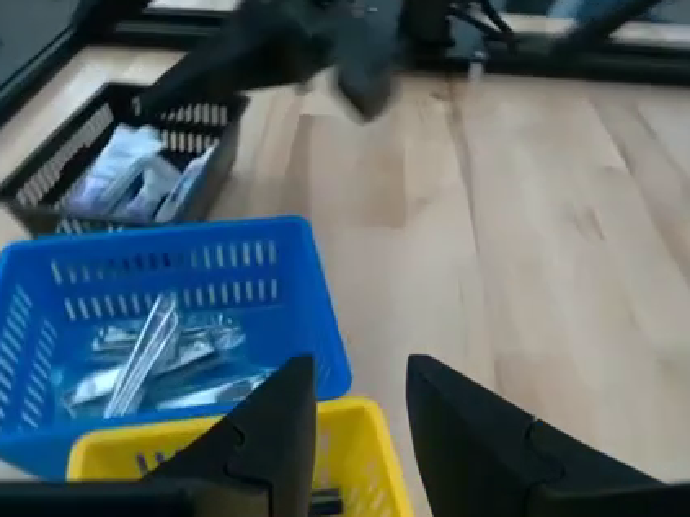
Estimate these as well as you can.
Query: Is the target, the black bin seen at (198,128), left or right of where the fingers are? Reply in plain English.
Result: The answer is left.
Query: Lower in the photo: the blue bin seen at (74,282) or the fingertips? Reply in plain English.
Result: The fingertips are lower in the photo.
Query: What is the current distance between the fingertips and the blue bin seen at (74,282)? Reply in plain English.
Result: The fingertips are 22.0 cm from the blue bin seen at (74,282).
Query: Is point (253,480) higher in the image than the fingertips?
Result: No.
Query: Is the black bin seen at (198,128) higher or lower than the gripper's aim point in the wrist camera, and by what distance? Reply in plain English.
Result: A correction of 3.5 cm up.
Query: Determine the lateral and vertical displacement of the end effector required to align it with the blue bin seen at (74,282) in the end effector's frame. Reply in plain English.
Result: The sideways and vertical offset from the gripper's axis to the blue bin seen at (74,282) is 13.9 cm left and 3.6 cm down.
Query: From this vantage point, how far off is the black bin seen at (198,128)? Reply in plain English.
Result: The black bin seen at (198,128) sits about 39.5 cm away.
